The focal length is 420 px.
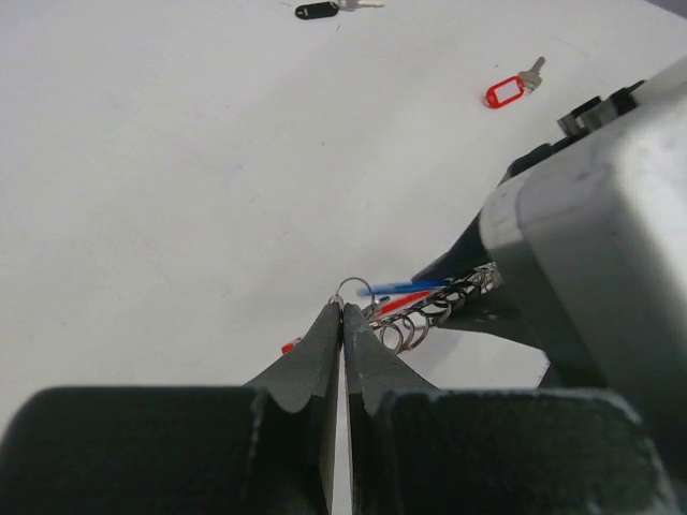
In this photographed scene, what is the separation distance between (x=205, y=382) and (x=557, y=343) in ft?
0.903

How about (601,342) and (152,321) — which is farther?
(152,321)

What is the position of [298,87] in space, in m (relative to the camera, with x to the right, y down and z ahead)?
(-0.046, -0.174, 0.413)

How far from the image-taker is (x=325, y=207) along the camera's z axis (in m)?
0.358

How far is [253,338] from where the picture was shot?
12.12 inches

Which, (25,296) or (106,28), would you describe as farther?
(106,28)

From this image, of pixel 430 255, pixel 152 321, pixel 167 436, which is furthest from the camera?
pixel 430 255

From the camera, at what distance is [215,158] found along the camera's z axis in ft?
1.222

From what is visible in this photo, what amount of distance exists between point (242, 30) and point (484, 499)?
50.6 centimetres

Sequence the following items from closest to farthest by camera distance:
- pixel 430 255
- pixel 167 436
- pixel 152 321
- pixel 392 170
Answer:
1. pixel 167 436
2. pixel 152 321
3. pixel 430 255
4. pixel 392 170

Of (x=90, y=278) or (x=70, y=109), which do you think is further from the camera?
(x=70, y=109)

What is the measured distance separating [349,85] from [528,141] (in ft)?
0.598

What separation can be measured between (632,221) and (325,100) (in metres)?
0.401

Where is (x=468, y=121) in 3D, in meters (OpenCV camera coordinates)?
(0.119, -0.138, 0.406)

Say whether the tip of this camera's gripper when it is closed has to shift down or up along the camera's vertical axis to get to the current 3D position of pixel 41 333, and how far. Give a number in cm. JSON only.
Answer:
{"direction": "down", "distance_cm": 3.3}

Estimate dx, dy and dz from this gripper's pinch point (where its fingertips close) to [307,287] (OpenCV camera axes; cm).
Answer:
(-2.8, 0.1, 17.7)

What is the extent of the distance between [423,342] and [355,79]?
0.270 m

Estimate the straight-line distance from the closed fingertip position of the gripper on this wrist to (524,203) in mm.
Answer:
102

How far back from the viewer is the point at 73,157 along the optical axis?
0.366 metres

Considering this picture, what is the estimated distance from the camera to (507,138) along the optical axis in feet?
1.310

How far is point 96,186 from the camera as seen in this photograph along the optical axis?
0.355 m

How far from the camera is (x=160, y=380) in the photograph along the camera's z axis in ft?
0.958

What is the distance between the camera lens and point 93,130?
37.9 cm

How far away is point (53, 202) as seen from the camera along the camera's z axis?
0.346m

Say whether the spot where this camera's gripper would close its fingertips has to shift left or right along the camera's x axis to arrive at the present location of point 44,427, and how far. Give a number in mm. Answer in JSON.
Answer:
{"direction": "left", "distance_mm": 22}

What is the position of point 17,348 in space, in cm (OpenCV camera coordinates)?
(-23.3, 6.0, 29.6)

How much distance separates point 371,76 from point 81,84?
0.928 ft
